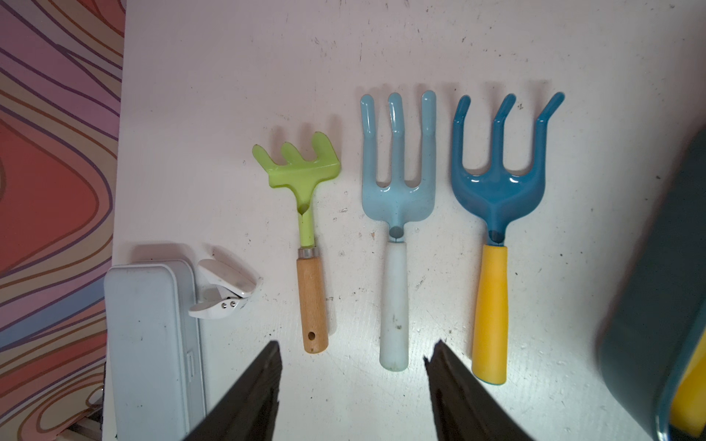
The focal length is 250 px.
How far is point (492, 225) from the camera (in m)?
0.202
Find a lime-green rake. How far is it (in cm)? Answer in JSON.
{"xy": [311, 298], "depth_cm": 22.0}
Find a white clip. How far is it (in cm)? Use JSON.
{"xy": [225, 290], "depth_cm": 23.6}
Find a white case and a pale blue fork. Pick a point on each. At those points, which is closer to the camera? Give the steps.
White case: at (153, 343), depth: about 24.4 cm
Pale blue fork: at (395, 305), depth: about 20.7 cm
Depths: 20.7 < 24.4
Closer to the camera: pale blue fork
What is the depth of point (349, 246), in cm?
23.4
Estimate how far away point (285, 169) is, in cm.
22.8
